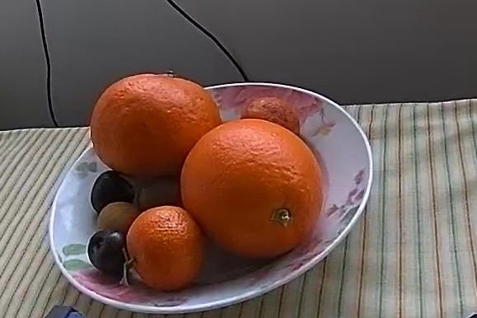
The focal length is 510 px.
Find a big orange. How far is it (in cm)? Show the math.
Pixel: (252, 184)
Edges: (209, 132), (300, 242)
Apparent size = sqrt((300 - 209)^2 + (242 - 132)^2) = 143 px
True size ≈ 6.3 cm
Distance from the camera = focal length * true size / apparent size = 510 * 6.3 / 143 = 22.5 cm
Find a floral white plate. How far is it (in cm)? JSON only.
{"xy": [320, 124], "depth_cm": 29.1}
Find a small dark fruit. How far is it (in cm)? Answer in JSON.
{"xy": [109, 188], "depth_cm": 27.1}
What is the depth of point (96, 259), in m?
0.226
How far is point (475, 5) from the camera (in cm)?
44.1
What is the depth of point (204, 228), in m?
0.223
